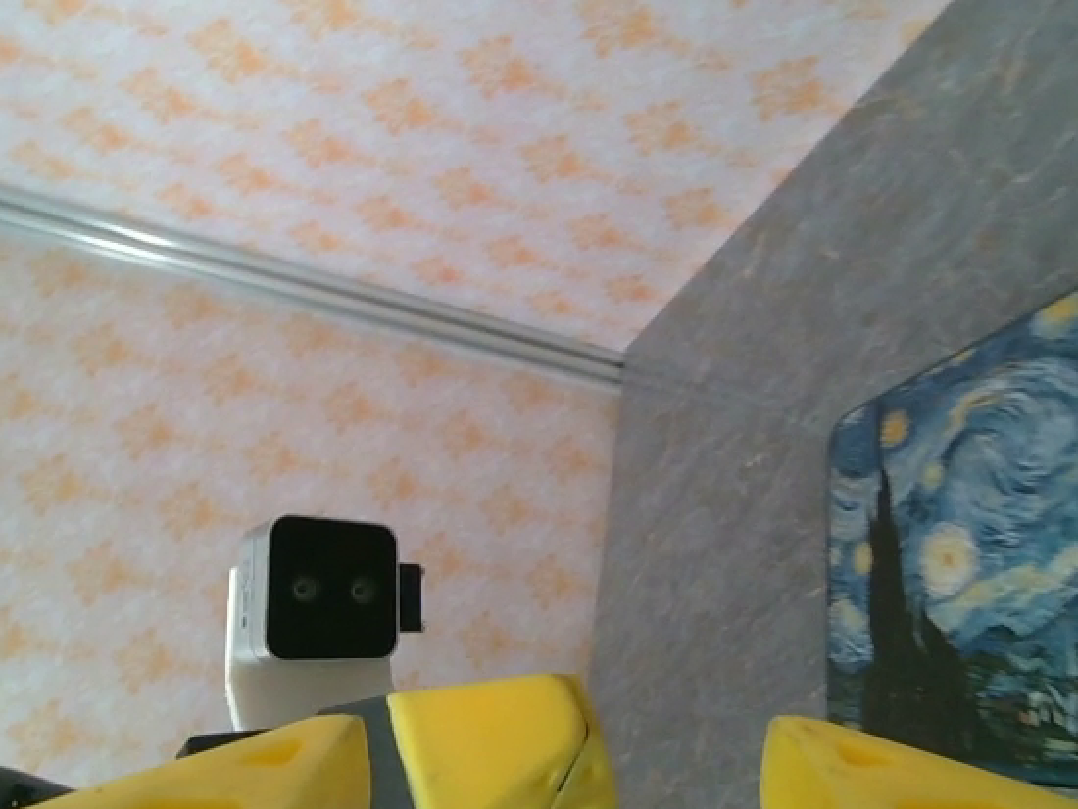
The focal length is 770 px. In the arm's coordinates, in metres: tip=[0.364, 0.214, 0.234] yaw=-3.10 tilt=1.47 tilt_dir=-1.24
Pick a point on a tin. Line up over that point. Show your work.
Tin: at (1008, 569)
Where the gripper would land: right of the image
Offset right in the image ≈ -0.032 m
Offset up in the image ≈ 0.089 m
Image right, in the arm's axes = (cos(yaw), sin(yaw)) = (cos(-3.10), sin(-3.10)) = (-0.999, -0.042)
Image up, in the arm's axes = (-sin(yaw), cos(yaw)) = (0.042, -0.999)
Move = offset right * image right + offset up * image up = -0.032 * (-0.999, -0.042) + 0.089 * (0.042, -0.999) = (0.036, -0.088) m
New position = tip + move = (0.364, 0.214) + (0.036, -0.088) = (0.400, 0.126) m
Length of the move = sqrt(0.036^2 + (-0.088)^2) = 0.095 m
Lined up before moving (within 0.02 m)? 0.095 >= 0.02, so no
